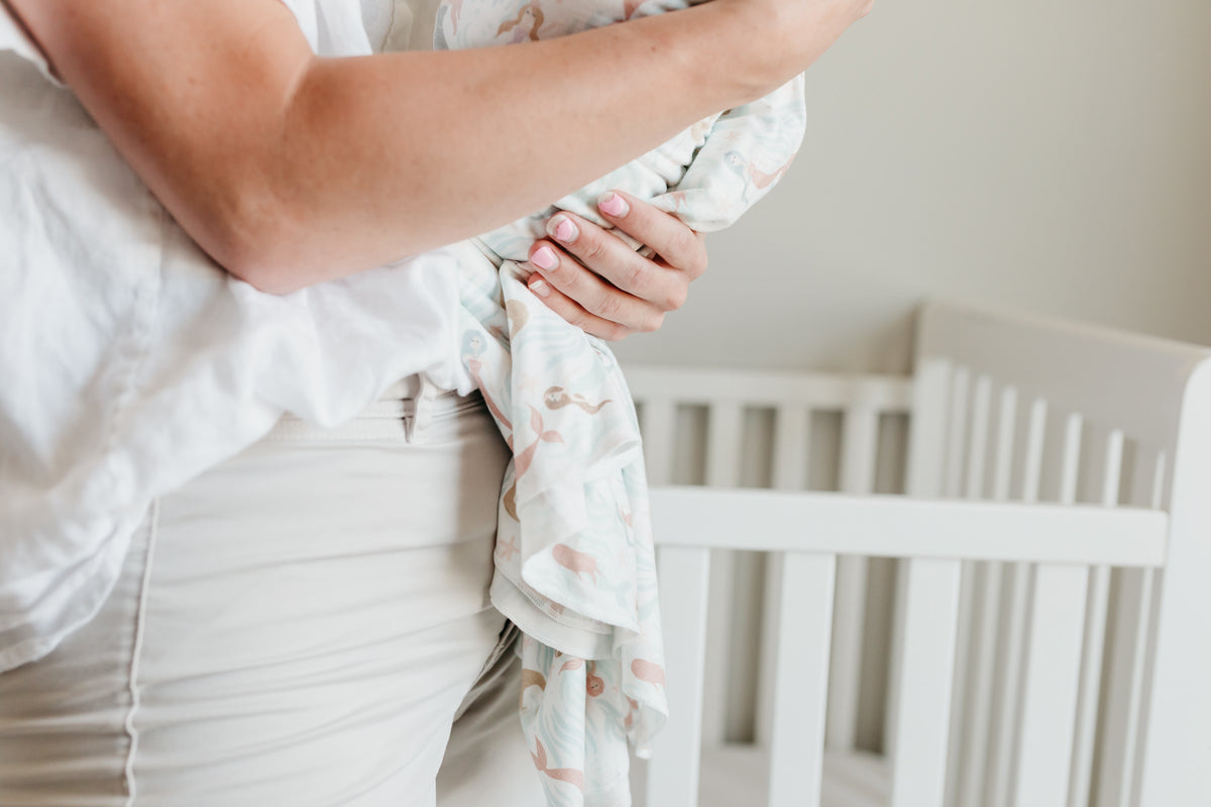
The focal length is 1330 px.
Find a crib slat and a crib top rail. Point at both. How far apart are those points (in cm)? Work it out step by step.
Crib slat: at (850, 583), depth ≈ 217.6 cm
Crib top rail: at (909, 527), depth ≈ 133.6 cm
Difference across the image ≈ 19.5 cm
Depth difference = 217.6 - 133.6 = 84.0 cm
Straight-line distance = √(difference across the image² + depth difference²) = √(19.5² + 84.0²) = 86.2 cm
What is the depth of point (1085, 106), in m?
2.152
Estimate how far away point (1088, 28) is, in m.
2.124
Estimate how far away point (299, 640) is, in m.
0.880
